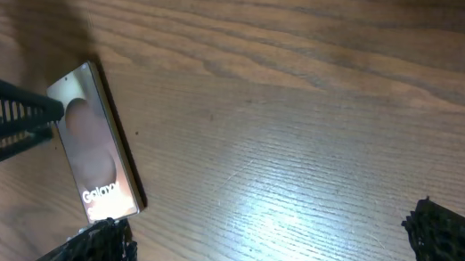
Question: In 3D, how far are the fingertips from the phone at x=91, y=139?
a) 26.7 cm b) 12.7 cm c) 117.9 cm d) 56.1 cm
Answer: a

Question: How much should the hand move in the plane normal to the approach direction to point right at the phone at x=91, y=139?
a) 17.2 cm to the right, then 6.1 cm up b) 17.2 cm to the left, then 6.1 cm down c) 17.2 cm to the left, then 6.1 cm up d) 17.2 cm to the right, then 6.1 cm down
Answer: b

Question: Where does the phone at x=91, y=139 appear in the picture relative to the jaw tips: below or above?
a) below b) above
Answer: b

